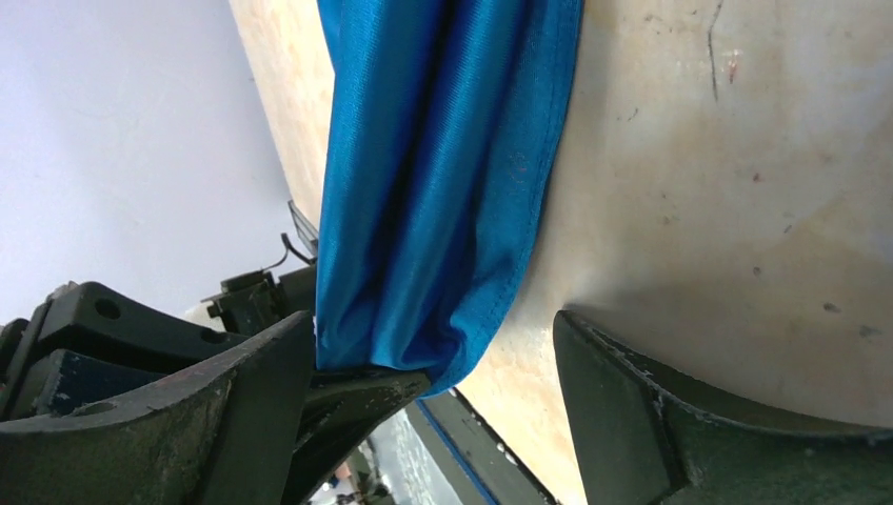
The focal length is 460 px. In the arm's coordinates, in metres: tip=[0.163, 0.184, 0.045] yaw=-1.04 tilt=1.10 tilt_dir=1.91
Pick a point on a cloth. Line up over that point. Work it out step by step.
Cloth: pixel (454, 67)
Spot straight below the gripper: (487, 298)
Gap right in the image ~ -0.015 m
Gap up in the image ~ 0.074 m
Image right, in the arm's axes = (cos(yaw), sin(yaw)) = (cos(-1.04), sin(-1.04)) = (0.506, -0.862)
Image up, in the arm's axes = (-sin(yaw), cos(yaw)) = (0.862, 0.506)
Move = gap right * image right + gap up * image up = -0.015 * (0.506, -0.862) + 0.074 * (0.862, 0.506) = (0.056, 0.050) m
Goal = tip + move = (0.163, 0.184) + (0.056, 0.050) = (0.219, 0.234) m
Distance to move = sqrt(0.056**2 + 0.050**2) = 0.075 m
Lined up already (within 0.02 m)? 0.075 >= 0.02, so no
